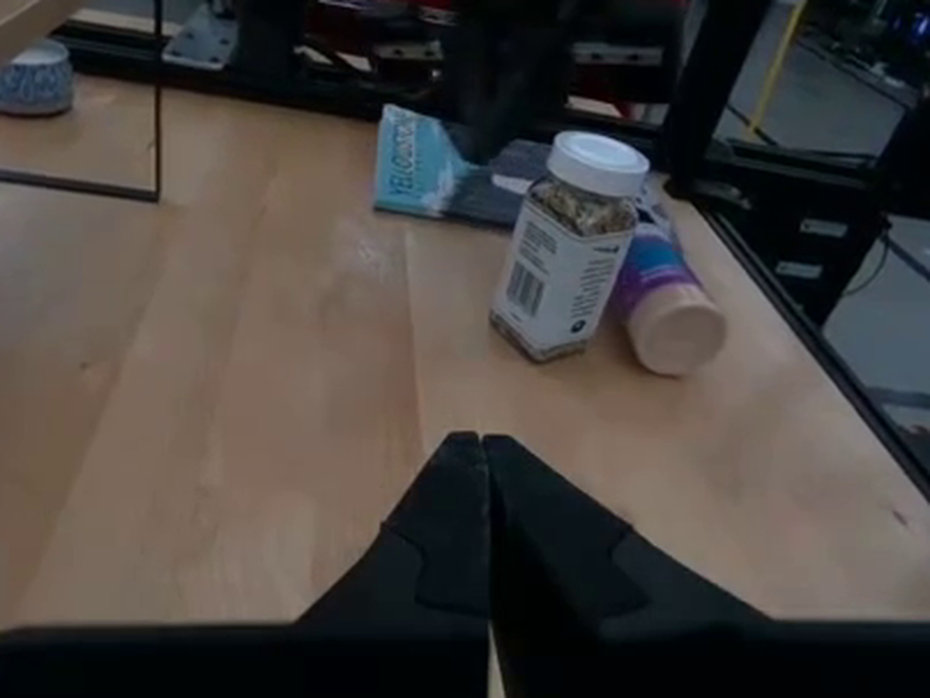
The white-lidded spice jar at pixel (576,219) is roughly 2.1 inches across.
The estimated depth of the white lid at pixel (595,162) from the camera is 13.0 inches.
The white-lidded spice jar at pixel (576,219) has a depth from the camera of 13.4 inches.
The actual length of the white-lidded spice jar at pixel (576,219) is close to 4.5 inches.
